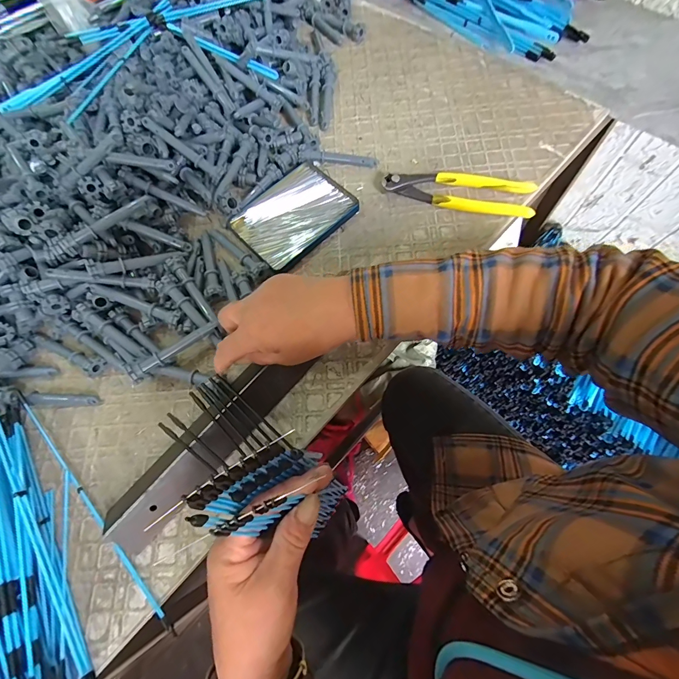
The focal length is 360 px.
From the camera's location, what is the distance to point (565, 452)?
878 millimetres

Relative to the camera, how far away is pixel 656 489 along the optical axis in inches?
8.34

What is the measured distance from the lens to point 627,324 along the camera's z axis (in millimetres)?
230

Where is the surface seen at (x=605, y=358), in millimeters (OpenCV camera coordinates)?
(178, 13, 239)

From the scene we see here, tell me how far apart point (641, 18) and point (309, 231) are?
0.542 meters

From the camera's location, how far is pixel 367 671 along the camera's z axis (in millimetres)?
398

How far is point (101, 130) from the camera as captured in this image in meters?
0.405

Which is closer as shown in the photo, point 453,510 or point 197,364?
point 197,364

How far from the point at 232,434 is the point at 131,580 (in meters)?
0.144

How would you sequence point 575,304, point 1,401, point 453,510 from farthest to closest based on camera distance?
point 453,510 > point 1,401 > point 575,304

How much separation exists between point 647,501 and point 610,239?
2.460ft

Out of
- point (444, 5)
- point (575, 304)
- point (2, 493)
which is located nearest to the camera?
point (575, 304)

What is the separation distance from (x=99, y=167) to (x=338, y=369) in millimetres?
326

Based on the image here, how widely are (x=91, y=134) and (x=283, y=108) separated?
0.744ft

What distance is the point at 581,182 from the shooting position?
0.716 m

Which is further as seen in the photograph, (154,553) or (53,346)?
(53,346)

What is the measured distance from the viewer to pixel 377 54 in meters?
0.508

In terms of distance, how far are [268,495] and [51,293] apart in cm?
30.7

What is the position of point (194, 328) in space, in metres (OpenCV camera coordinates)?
(-0.147, -0.011, 0.363)

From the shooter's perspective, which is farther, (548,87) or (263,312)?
(548,87)

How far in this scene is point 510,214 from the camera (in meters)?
0.392

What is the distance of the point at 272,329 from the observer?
277 millimetres

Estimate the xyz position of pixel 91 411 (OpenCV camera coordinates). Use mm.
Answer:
(-247, 72, 358)
